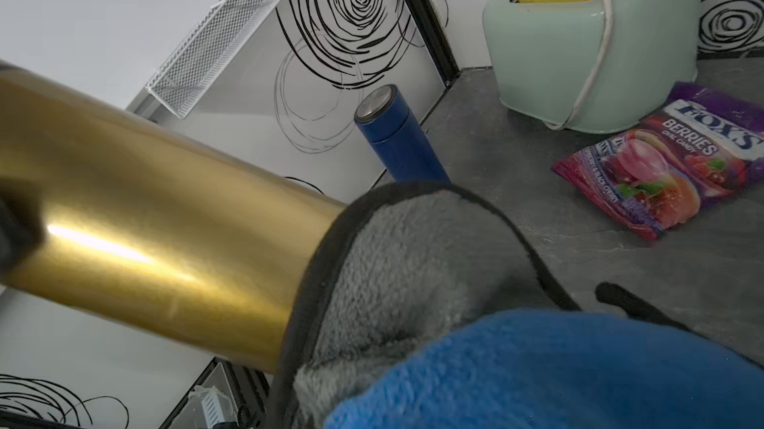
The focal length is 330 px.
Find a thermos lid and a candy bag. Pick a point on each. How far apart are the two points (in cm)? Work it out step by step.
Thermos lid: at (381, 96), depth: about 39.9 cm
Candy bag: at (708, 143), depth: about 33.6 cm
Gap across the image: about 33.0 cm
Depth gap = 39.9 - 33.6 = 6.3 cm
Total distance = sqrt(gap across the image^2 + depth gap^2) = sqrt(33.0^2 + 6.3^2) = 33.6 cm
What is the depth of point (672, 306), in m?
0.313
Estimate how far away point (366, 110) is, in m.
0.403
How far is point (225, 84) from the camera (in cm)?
56.2
